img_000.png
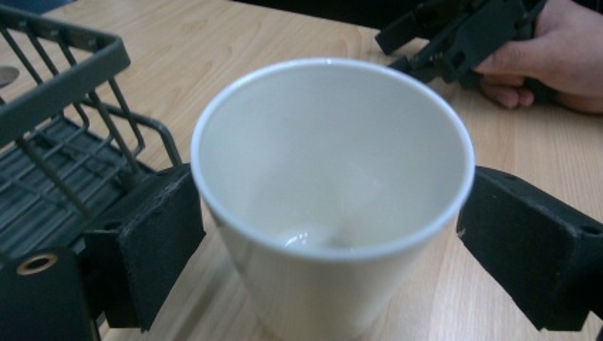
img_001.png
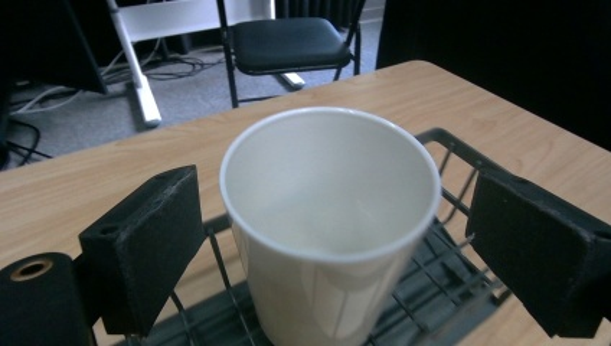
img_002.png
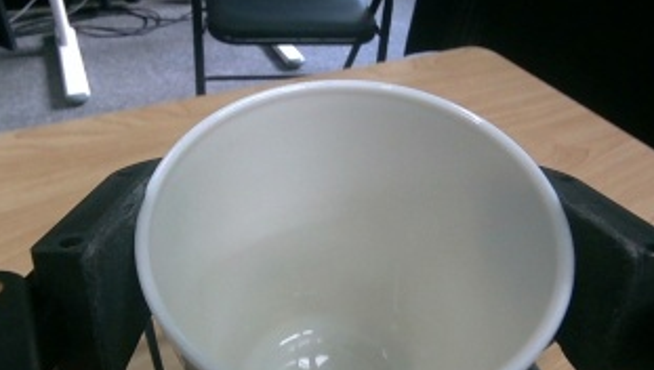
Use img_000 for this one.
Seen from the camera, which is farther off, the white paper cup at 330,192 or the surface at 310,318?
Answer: The white paper cup at 330,192.
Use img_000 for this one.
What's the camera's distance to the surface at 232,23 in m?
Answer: 0.353 meters.
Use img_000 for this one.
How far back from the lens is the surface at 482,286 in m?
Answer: 0.158 meters.
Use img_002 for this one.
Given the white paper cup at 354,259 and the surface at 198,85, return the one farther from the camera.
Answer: The surface at 198,85.
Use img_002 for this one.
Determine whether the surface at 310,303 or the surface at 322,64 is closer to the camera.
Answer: The surface at 310,303.
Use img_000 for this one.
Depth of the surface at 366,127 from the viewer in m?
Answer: 0.116 meters.
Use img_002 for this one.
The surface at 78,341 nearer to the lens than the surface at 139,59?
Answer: Yes.
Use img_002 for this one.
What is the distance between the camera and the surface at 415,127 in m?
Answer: 0.096 meters.
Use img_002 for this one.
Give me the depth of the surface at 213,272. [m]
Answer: 0.100 meters.
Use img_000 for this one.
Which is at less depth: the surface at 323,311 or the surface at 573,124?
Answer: The surface at 323,311.
